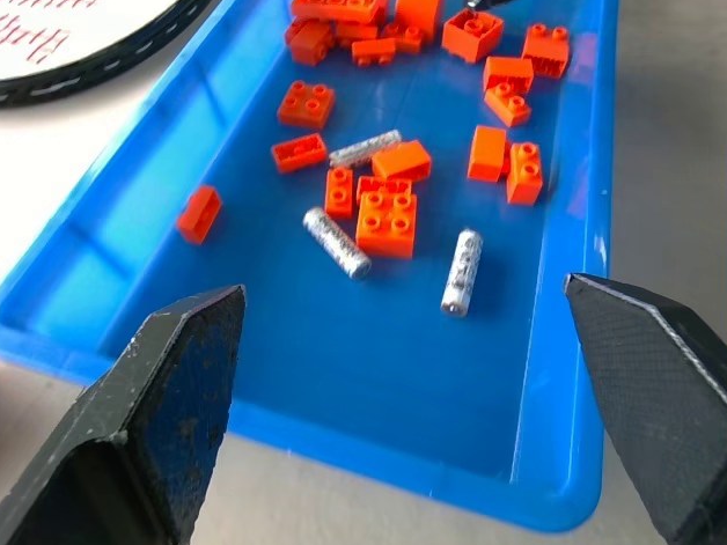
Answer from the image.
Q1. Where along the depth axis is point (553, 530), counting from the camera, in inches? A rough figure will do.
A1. 5 in

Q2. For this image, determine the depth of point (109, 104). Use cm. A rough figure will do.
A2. 33 cm

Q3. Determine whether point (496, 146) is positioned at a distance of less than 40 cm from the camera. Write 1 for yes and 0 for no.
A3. 1

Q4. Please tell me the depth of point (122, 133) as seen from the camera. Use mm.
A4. 225 mm

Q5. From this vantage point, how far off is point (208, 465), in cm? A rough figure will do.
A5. 8 cm

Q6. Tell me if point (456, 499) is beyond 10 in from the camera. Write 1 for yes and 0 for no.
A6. 0

